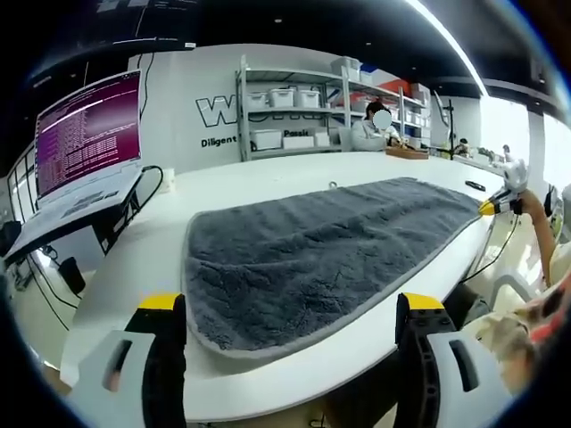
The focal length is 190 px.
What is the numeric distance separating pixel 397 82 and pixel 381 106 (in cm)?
340.1

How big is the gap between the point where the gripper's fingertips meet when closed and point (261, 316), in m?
0.049

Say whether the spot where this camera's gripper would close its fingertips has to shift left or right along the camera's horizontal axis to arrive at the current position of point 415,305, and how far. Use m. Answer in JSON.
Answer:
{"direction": "right", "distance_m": 0.066}

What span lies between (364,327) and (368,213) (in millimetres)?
228

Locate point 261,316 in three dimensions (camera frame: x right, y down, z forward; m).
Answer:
(-0.024, 0.089, 0.146)

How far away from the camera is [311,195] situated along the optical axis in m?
0.431

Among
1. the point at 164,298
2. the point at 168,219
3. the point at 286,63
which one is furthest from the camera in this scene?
the point at 286,63

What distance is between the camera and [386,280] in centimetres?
17.7

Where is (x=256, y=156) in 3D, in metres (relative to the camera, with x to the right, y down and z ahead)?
(-0.419, -0.738, 2.327)

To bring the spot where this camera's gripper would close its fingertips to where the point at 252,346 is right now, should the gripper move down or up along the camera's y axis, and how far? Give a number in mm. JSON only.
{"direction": "down", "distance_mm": 51}

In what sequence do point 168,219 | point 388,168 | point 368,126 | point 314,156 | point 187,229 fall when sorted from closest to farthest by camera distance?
point 187,229 → point 168,219 → point 388,168 → point 314,156 → point 368,126

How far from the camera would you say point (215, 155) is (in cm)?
248.4

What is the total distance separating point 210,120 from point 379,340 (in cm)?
283.9

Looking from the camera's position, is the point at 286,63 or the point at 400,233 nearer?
the point at 400,233

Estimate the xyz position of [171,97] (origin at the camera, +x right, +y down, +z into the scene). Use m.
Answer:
(-1.622, -1.608, 1.869)

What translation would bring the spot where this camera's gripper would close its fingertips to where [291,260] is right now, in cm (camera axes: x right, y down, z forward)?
(0.5, 0.5, 9.5)

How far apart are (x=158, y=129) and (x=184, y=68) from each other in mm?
983

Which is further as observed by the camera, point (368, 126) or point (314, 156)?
point (368, 126)

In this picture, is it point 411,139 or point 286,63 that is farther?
point 411,139

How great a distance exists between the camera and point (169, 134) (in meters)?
2.059

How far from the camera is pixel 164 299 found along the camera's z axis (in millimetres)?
83

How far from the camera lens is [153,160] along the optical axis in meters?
2.052

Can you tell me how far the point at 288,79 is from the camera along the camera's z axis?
7.686 feet

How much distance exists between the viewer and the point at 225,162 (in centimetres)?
258.4

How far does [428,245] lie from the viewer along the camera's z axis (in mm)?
220

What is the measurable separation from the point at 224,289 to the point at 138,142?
1.142ft

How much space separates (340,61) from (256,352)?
347.4 cm
